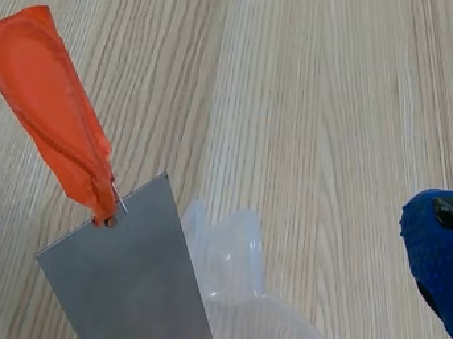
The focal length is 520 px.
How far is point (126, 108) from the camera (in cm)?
30.7
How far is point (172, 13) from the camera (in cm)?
35.2
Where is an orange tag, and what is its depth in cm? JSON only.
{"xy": [24, 53], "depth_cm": 11.7}
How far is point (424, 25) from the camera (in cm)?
43.5
